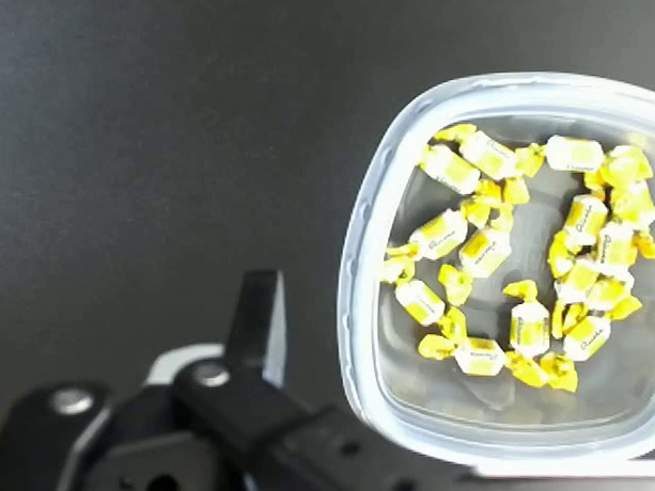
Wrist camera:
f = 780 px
Quick one: depth of point (400, 365) in mm?

402 millimetres

Please determine how far apart point (400, 365) and point (451, 195) are. [mm]

91 millimetres

How distant is point (275, 395) from point (113, 131) in mm?

272 millimetres

Which one is farther, camera-wise: point (451, 195) or point (106, 396)?

point (451, 195)

Of point (532, 366) and point (275, 395), which is a longer way from the camera?

point (532, 366)

What's the z-distance of point (400, 391) from the camera in mm?

402 millimetres

Could you estimate how far point (113, 131) is from the camera in mm?

357 millimetres

